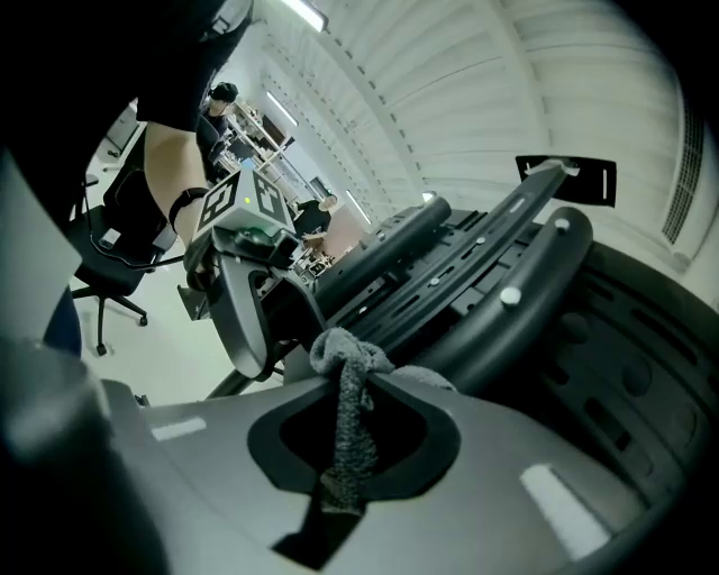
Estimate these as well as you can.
Query: How much further away from here is the point at x=221, y=158 than the point at x=446, y=282?
A: 482.3 centimetres B: 233.3 centimetres
Result: B
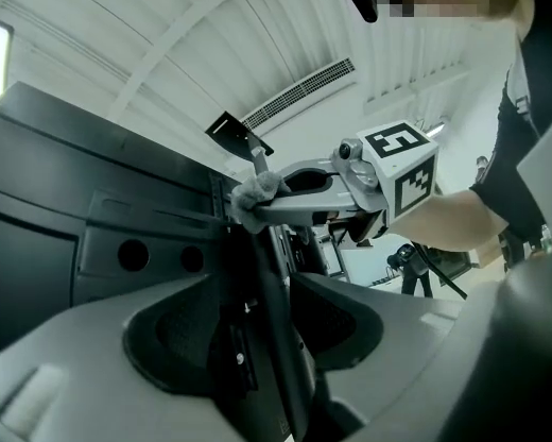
Query: How much further away from here is the point at x=325, y=63 than the point at x=178, y=238?
A: 51.8 centimetres B: 90.9 centimetres
Result: B
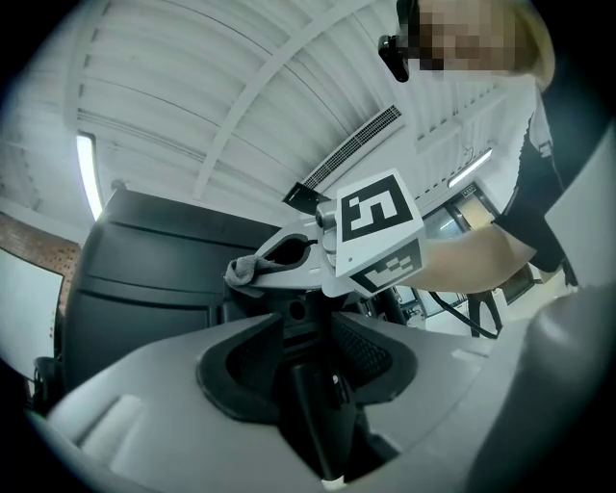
Query: How much further away from here is the point at x=424, y=206 than the point at x=290, y=330?
A: 121.6 centimetres B: 177.8 centimetres C: 260.0 centimetres D: 83.1 centimetres
Result: C
